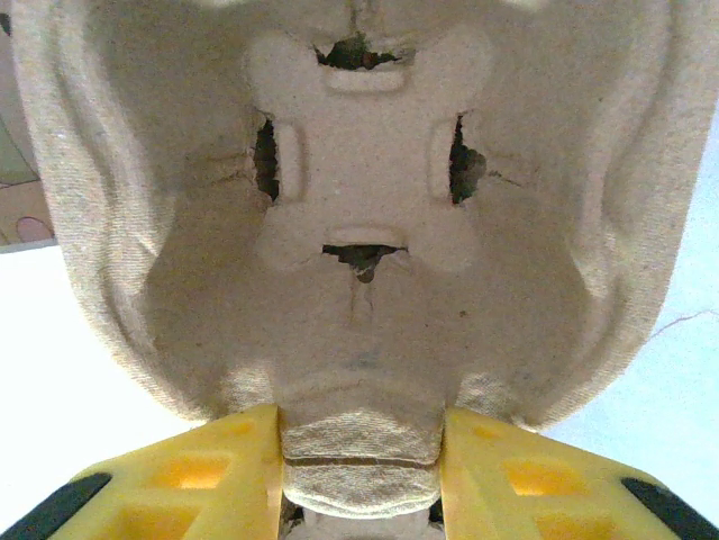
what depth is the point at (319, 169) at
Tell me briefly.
Maybe 117 millimeters.

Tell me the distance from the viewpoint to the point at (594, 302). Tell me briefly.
Approximately 82 millimeters.

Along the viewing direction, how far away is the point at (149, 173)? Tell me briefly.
76 millimeters, roughly.

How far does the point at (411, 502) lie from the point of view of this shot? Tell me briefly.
Around 86 millimeters.

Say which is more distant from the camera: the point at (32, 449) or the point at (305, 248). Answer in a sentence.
I'd go with the point at (32, 449).

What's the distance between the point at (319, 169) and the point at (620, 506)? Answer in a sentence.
The distance is about 94 millimeters.

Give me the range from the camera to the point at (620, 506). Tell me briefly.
Estimated at 57 millimeters.

